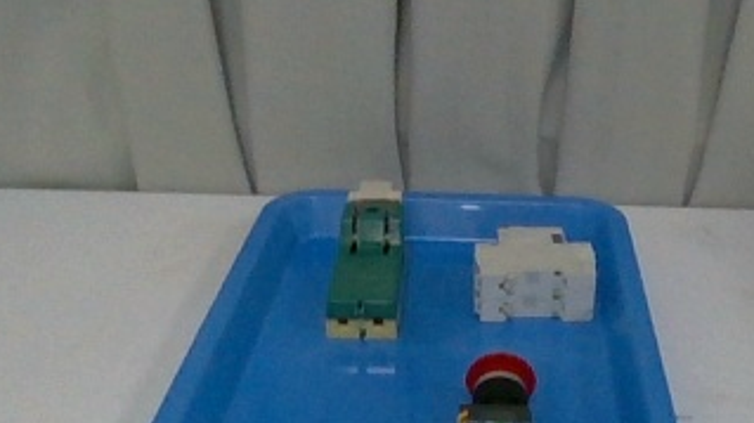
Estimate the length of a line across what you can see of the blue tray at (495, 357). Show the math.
Real span: about 26.4 cm
Edge pixels: (194, 340), (663, 367)
Span in the image = sqrt((663 - 194)^2 + (367 - 340)^2) = 470 px
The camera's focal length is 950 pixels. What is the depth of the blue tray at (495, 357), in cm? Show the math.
Distance = focal length * real span / span in the image = 950 * 26.4 / 470 = 53.4 cm
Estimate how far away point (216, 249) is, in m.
0.690
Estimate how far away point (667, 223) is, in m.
0.740
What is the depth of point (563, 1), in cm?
65.5
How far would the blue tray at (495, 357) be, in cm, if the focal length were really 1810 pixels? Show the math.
Distance = focal length * real span / span in the image = 1810 * 26.4 / 470 = 101.7 cm
